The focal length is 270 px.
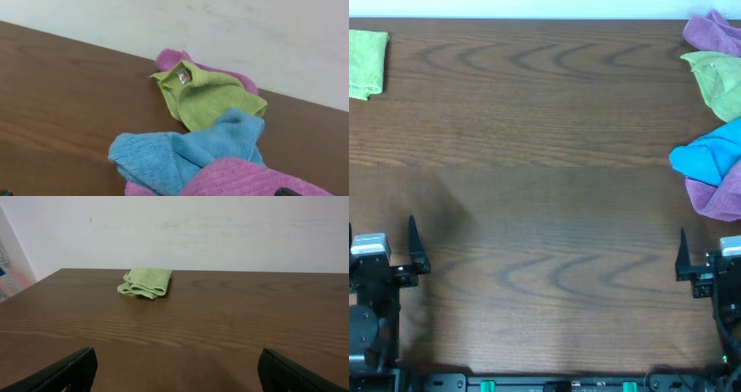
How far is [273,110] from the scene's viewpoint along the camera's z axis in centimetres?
59.2

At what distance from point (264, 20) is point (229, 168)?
0.421 m

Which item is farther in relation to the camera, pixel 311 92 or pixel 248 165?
pixel 311 92

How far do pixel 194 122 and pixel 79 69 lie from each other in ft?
0.782

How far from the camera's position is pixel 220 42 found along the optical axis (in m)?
0.617

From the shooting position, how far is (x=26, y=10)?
0.571 m

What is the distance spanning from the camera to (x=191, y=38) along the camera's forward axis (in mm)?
611

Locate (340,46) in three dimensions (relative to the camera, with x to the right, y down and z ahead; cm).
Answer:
(35.6, -11.0, 63.0)

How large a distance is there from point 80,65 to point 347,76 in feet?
1.967

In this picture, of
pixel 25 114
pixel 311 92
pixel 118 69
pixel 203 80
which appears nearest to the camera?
pixel 25 114

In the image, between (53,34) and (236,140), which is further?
(53,34)

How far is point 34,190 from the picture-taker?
0.826 ft

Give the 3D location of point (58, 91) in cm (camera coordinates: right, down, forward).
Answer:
(-18.6, -1.0, 40.6)

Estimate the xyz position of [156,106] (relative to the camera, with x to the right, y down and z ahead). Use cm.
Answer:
(-3.2, 1.5, 46.0)

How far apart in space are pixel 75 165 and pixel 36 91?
0.161 meters

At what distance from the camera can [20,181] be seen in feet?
0.838

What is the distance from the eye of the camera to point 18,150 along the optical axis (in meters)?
0.286

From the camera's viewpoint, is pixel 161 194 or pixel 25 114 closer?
pixel 161 194

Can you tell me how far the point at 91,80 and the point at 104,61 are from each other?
90 millimetres

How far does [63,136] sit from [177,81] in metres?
0.223

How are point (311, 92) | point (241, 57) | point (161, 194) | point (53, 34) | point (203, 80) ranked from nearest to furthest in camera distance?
point (161, 194) → point (203, 80) → point (53, 34) → point (241, 57) → point (311, 92)

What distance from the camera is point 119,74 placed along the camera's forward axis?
20.27 inches

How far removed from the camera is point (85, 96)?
0.418m
